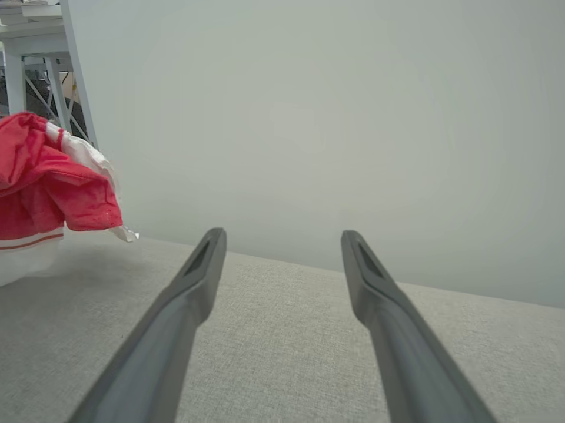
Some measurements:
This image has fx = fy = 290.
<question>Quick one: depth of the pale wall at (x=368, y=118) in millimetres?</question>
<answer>489 millimetres</answer>
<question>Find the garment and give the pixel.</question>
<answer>(x=15, y=183)</answer>
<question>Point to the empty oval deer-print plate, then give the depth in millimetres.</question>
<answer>no empty oval deer-print plate in this image</answer>
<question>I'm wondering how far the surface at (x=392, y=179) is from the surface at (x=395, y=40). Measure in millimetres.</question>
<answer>219 millimetres</answer>
